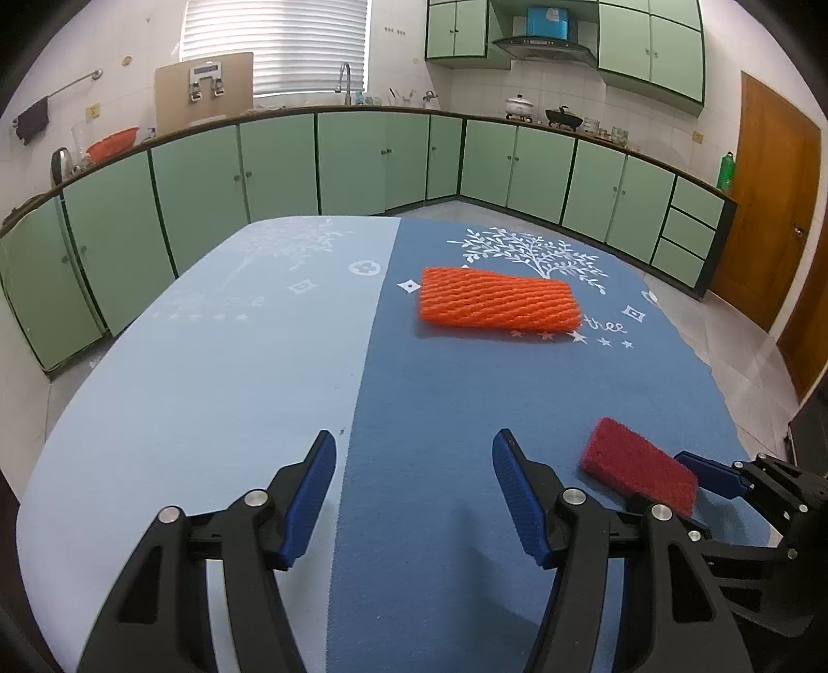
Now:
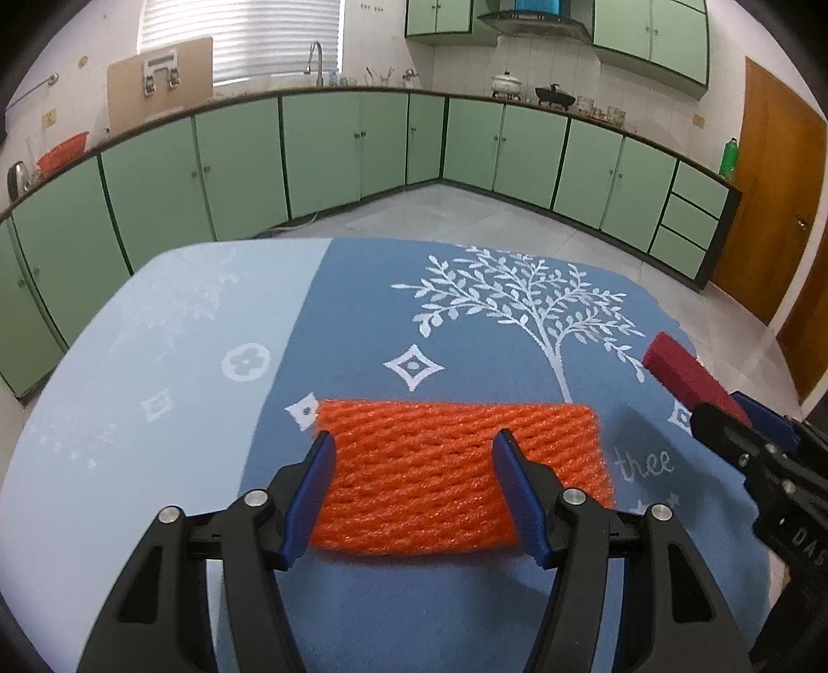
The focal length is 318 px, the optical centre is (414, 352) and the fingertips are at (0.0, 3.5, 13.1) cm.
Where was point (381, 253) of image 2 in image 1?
[435, 227]
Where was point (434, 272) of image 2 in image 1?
[471, 237]
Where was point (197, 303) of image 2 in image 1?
[314, 244]
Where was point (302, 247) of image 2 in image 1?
[381, 221]
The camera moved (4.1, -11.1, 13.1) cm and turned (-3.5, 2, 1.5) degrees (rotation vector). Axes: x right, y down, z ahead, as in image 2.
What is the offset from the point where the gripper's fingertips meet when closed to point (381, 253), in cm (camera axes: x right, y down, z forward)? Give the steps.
Same point in image 1: (435, 227)
Lens distortion: too large to triangulate
Estimated depth: about 27.7 cm
Right of the camera: about -3.0 cm
Down from the camera: about -9.0 cm
Offset = (right, down, depth) - fingertips = (-3.0, -9.0, 27.7) - (0.0, 3.5, 13.1) = (-3.0, -12.5, 14.6) cm
Between the fingers? no
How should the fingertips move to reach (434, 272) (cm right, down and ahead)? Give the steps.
Same point in image 1: (471, 237)
Lens distortion: too large to triangulate
Estimated depth: about 25.7 cm
Right of the camera: about 1.7 cm
Down from the camera: about -6.6 cm
Offset = (right, down, depth) - fingertips = (1.7, -6.6, 25.7) - (0.0, 3.5, 13.1) = (1.7, -10.1, 12.6) cm
Between the fingers? no
